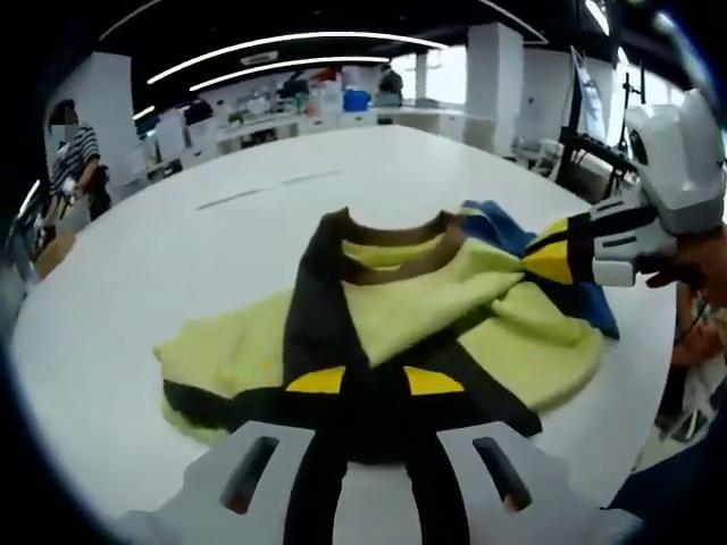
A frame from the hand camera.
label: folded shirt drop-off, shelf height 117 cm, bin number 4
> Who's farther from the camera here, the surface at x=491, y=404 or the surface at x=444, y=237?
the surface at x=444, y=237
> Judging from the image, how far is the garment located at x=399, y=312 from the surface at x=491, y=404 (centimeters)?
8.2 cm
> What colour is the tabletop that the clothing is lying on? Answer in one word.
White
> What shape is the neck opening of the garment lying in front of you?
The neck opening is rounded.
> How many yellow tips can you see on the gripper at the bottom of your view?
There are two yellow tips on the gripper at the bottom.
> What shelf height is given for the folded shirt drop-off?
117 cm
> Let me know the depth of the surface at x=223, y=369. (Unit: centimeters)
12.6 cm
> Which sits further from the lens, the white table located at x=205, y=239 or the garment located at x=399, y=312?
the white table
